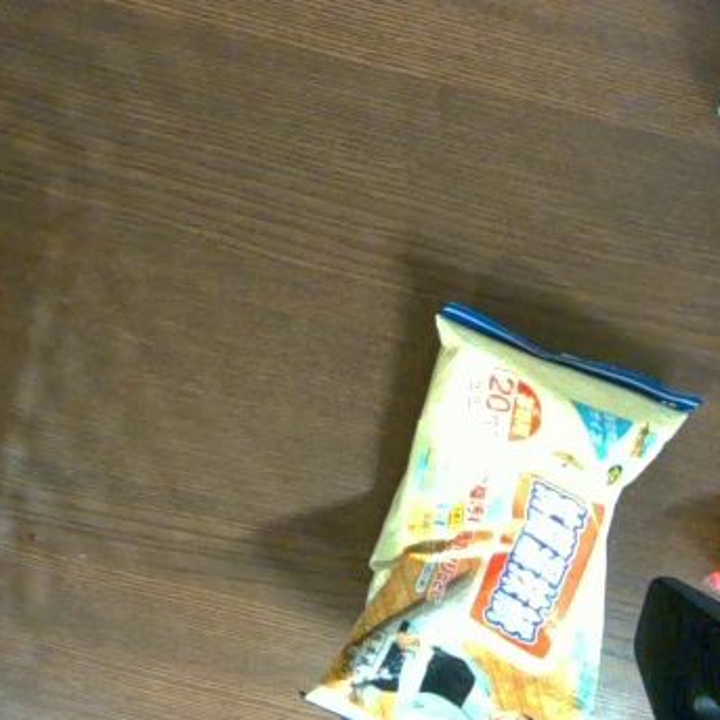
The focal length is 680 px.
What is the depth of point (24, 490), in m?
0.36
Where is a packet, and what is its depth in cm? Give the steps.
Location: (462, 672)
Edge pixels: (388, 514), (603, 593)
Span in the image = √((603 − 388)² + (593 − 514)²) = 229 px
Physical span ≈ 10.7 cm
Depth = focal length × physical span ÷ span in the image = 680 × 10.7 ÷ 229 = 31.8 cm
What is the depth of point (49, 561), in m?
0.36
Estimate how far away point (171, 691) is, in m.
0.37
